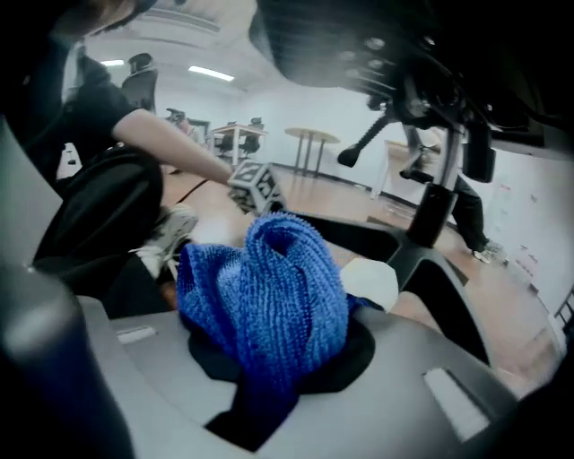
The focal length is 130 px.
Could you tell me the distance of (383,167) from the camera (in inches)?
55.74

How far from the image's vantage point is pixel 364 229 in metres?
0.202

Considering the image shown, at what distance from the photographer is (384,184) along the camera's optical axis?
1.994m

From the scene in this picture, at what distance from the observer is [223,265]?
0.074 metres

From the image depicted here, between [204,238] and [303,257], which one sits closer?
[303,257]

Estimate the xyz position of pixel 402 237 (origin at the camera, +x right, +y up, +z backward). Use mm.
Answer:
(181, -18, -171)

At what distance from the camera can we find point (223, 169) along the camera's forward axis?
0.289 m

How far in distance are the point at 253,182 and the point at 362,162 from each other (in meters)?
2.660

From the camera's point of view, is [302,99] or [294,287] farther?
[302,99]

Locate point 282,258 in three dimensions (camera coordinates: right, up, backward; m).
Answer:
(-0.001, -0.017, -0.069)

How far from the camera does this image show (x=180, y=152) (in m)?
0.223

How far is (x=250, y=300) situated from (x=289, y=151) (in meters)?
3.217

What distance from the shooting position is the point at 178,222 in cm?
26.4

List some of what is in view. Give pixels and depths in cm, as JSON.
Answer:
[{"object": "cloth", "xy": [264, 288], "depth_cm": 6.2}]

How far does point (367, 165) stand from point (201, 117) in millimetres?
4363

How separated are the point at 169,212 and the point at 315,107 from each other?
323.6 centimetres

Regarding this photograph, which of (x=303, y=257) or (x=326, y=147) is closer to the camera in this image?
(x=303, y=257)

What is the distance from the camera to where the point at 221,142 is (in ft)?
10.119
